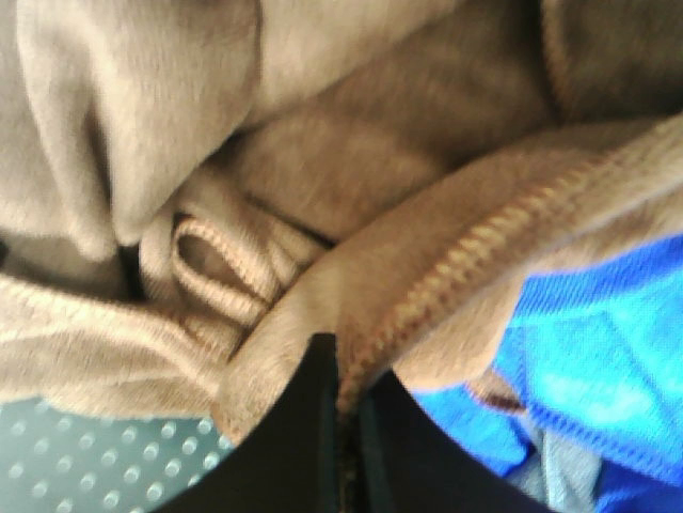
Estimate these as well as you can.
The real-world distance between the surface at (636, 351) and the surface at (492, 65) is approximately 8.7 cm.
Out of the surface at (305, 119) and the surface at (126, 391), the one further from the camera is the surface at (126, 391).
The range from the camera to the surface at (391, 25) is 12.8 cm.
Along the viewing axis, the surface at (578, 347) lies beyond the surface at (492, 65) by 2.2 cm.
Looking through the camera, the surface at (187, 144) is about 12.9 cm away.
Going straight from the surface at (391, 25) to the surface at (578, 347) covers 10.4 cm.
